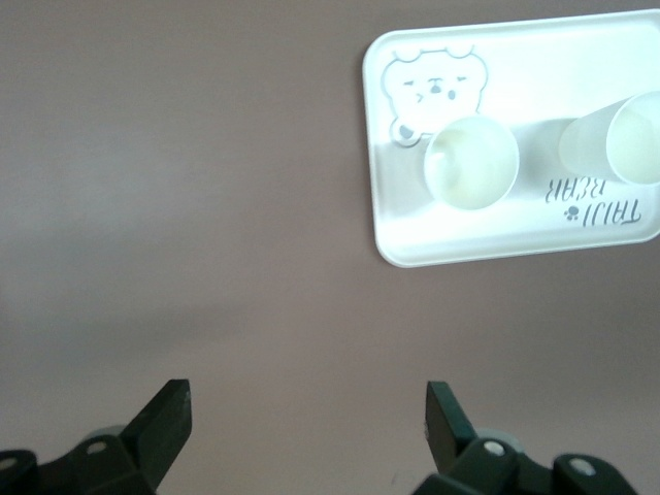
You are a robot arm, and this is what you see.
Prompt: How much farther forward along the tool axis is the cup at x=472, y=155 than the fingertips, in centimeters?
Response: 23.9 cm

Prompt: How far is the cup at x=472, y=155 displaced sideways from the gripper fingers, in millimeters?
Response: 146 mm right

